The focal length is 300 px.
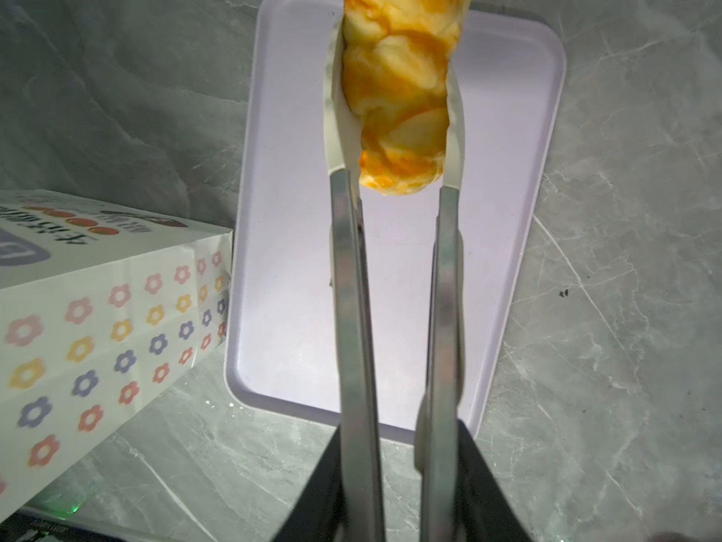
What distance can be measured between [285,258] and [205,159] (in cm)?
12.1

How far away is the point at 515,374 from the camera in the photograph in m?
0.29

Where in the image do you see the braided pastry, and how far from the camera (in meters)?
[398, 93], 0.124 meters

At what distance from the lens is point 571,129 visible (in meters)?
0.25

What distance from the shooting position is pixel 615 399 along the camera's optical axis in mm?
278

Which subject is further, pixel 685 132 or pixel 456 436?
pixel 685 132

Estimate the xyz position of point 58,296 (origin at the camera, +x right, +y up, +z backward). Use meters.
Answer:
(-0.158, -0.012, -0.184)

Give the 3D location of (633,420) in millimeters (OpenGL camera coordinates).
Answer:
(276, -143, -278)

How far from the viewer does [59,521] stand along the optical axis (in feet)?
1.43

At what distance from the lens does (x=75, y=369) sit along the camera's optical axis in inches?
7.90

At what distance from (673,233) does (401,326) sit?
26.6 centimetres

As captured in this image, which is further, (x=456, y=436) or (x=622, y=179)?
(x=622, y=179)

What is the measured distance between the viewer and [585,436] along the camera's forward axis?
29.0 cm

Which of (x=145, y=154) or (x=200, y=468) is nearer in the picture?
(x=145, y=154)

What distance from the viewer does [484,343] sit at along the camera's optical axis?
292 millimetres

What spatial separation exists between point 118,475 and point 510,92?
580 mm

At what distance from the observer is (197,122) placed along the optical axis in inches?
12.41

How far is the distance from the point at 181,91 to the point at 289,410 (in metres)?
0.32
